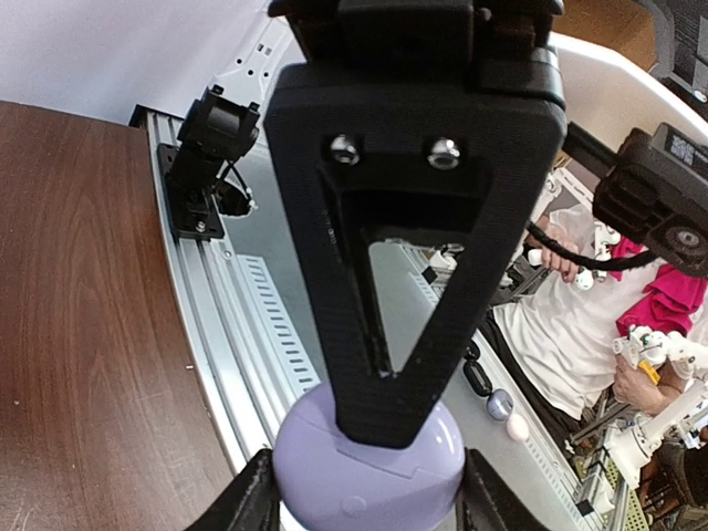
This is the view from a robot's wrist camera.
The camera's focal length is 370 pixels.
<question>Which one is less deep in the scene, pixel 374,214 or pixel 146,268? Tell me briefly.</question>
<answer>From the camera's viewpoint, the closer of pixel 374,214 and pixel 146,268 is pixel 374,214.</answer>
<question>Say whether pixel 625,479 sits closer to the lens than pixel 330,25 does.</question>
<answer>No</answer>
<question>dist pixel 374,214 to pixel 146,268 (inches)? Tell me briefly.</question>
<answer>The straight-line distance between pixel 374,214 and pixel 146,268 is 13.0 inches.</answer>
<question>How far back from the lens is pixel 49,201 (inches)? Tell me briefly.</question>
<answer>Looking through the camera, pixel 49,201 is about 11.4 inches away.</answer>
